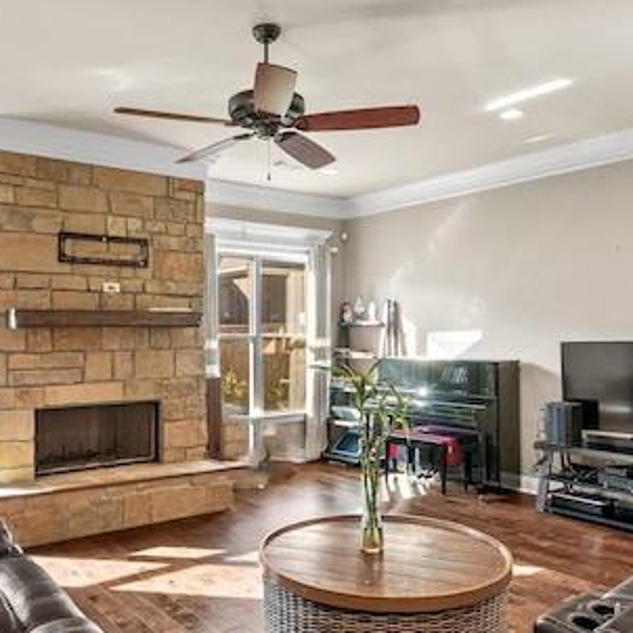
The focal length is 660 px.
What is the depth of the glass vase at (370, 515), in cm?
254.9
